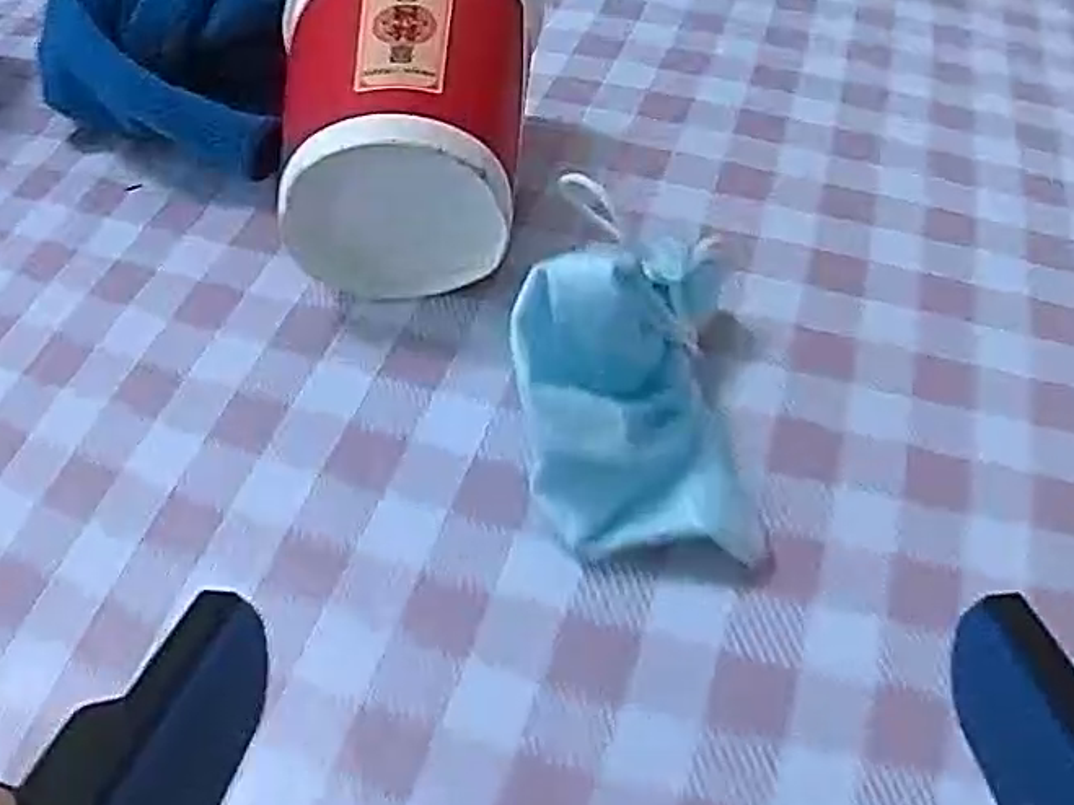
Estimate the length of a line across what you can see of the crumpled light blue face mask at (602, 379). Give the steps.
Physical size ≈ 3.5 cm
Edges: (518, 394), (703, 362)
Size in the image = sqrt((703 - 518)^2 + (394 - 362)^2) = 188 px
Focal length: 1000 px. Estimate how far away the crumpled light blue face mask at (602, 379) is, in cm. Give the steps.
Distance = focal length * physical size / size in the image = 1000 * 3.5 / 188 = 18.6 cm
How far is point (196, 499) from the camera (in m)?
0.194
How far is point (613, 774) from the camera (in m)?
0.158
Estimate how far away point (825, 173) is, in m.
0.276
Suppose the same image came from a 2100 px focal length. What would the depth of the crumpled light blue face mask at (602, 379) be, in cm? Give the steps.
Distance = focal length * physical size / size in the image = 2100 * 3.5 / 188 = 39.1 cm
